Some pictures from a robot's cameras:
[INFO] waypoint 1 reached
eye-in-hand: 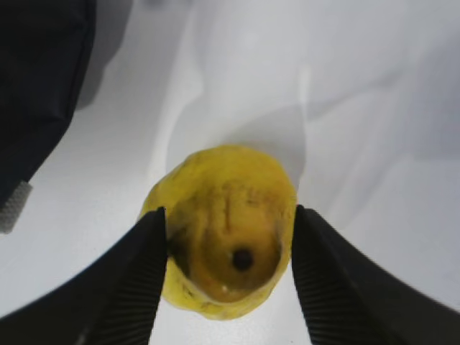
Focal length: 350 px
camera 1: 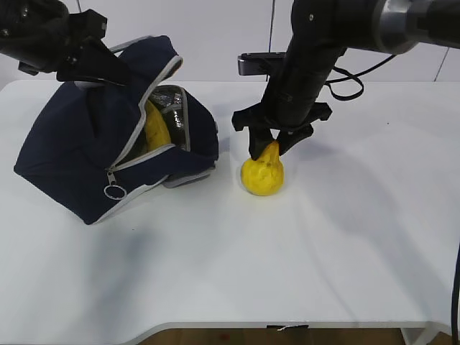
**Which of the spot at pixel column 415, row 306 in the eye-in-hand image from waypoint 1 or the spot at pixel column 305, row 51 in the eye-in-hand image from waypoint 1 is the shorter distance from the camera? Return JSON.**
{"result": "spot at pixel column 415, row 306 in the eye-in-hand image from waypoint 1"}

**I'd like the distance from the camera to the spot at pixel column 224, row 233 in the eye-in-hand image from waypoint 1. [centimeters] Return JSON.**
{"result_cm": 11.0}

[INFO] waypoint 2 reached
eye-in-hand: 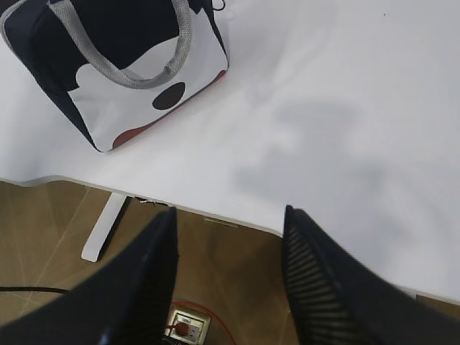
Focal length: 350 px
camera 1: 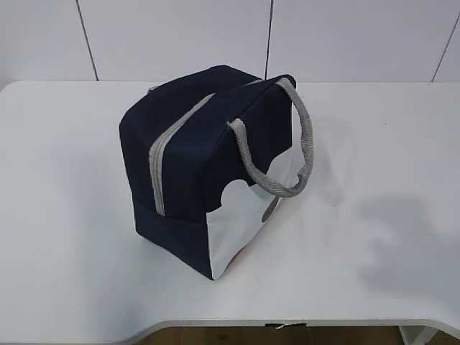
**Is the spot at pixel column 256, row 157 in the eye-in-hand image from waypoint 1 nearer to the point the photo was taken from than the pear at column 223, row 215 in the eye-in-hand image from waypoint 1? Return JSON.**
{"result": false}

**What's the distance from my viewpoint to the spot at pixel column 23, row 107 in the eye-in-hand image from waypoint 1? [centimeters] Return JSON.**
{"result_cm": 14.6}

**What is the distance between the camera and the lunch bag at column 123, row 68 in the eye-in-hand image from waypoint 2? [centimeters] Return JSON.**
{"result_cm": 40.8}

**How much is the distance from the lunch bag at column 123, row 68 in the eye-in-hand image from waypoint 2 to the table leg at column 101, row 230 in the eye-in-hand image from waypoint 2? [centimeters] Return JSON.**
{"result_cm": 103.2}

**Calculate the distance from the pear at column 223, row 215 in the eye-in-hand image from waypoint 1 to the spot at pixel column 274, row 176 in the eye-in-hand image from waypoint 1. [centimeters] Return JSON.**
{"result_cm": 4.1}

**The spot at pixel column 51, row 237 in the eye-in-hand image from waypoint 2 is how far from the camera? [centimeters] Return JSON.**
{"result_cm": 134.2}

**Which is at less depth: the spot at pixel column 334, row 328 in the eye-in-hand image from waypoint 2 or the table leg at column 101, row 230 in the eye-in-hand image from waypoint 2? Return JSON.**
{"result": "spot at pixel column 334, row 328 in the eye-in-hand image from waypoint 2"}

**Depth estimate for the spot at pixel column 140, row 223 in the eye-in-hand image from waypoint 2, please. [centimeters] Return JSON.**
{"result_cm": 132.5}

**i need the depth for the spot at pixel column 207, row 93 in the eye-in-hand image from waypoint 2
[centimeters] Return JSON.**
{"result_cm": 53.3}

